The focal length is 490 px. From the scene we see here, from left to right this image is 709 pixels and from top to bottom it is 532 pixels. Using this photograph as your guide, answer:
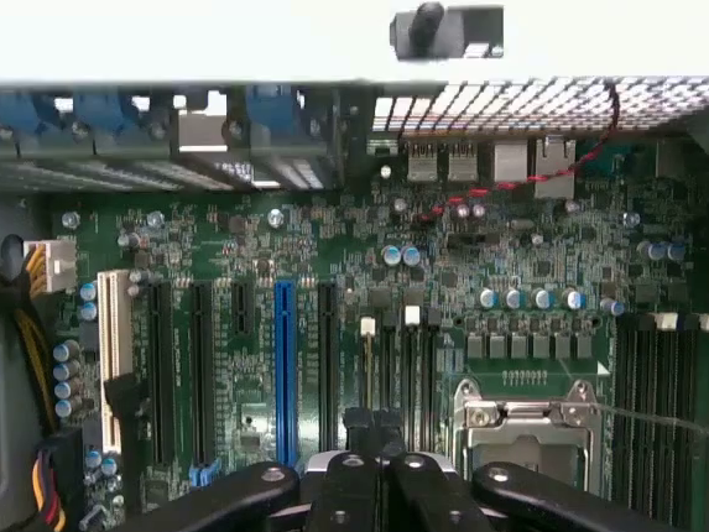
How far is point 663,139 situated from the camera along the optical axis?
207mm

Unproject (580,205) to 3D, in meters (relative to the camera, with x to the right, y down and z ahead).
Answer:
(0.109, -0.029, 0.234)

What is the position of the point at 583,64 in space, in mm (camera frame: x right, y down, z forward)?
(39, -34, 83)

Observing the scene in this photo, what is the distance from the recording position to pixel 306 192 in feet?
0.77

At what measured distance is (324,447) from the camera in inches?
9.38

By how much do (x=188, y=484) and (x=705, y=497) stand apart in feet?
0.84

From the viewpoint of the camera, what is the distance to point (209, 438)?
0.781ft

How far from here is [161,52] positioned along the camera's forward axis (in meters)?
0.08

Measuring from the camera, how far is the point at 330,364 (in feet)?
0.77

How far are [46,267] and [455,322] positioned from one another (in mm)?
190

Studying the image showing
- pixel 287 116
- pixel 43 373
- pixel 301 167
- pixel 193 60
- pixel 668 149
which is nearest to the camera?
pixel 193 60

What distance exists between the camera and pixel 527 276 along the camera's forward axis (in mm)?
236

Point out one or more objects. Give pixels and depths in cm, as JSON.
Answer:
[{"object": "metal processor socket", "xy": [527, 417], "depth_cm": 23.6}]

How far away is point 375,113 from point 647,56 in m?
0.10

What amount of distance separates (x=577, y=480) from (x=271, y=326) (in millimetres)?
168

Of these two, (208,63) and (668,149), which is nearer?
(208,63)

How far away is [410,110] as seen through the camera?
0.16m

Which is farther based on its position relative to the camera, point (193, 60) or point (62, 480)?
point (62, 480)
